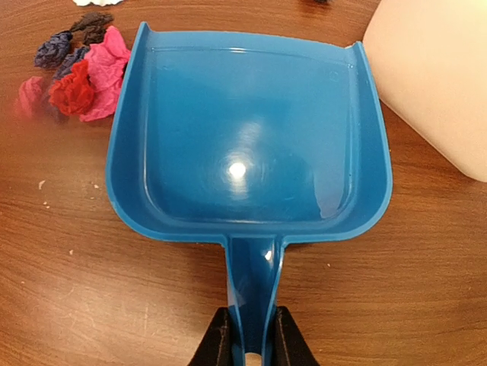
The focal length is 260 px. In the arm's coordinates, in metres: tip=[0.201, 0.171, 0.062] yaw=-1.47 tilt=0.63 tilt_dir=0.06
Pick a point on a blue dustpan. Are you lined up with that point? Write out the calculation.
Blue dustpan: at (251, 136)
Spot straight below the gripper: (251, 319)
Error right in the picture ≈ 0.002 m
Error up in the picture ≈ 0.079 m
Picture right, in the arm's axes = (cos(yaw), sin(yaw)) = (cos(-1.47), sin(-1.47)) = (0.101, -0.995)
Picture up, in the arm's axes = (-sin(yaw), cos(yaw)) = (0.995, 0.101)
Move = error right * picture right + error up * picture up = 0.002 * (0.101, -0.995) + 0.079 * (0.995, 0.101) = (0.079, 0.006) m
New position = tip + move = (0.201, 0.171) + (0.079, 0.006) = (0.280, 0.177) m
Length of the move = sqrt(0.079^2 + 0.006^2) = 0.079 m
Lined up (within 0.02 m)? 0.079 >= 0.02, so no
